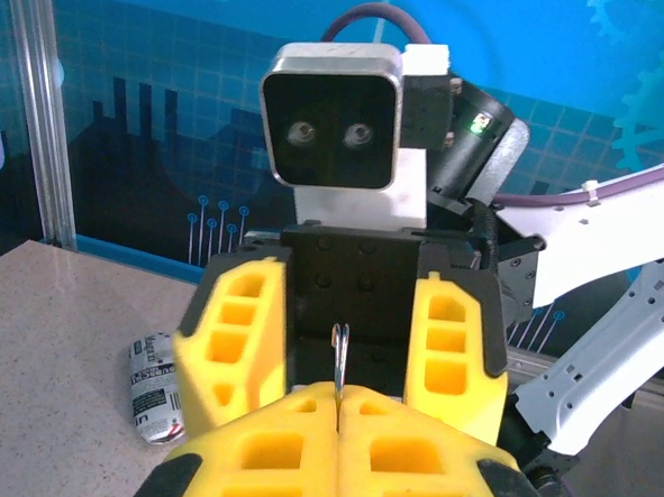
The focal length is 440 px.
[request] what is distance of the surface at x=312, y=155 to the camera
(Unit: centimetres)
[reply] Roughly 14.6 cm.
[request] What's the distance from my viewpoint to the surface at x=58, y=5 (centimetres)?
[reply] Roughly 63.6 cm.
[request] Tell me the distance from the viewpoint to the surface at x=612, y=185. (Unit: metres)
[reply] Roughly 0.283 m.
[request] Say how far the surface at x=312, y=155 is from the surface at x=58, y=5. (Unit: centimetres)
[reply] Roughly 70.9 cm.
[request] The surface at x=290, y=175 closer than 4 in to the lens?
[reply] No.
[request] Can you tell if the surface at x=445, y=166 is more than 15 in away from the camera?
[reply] No.
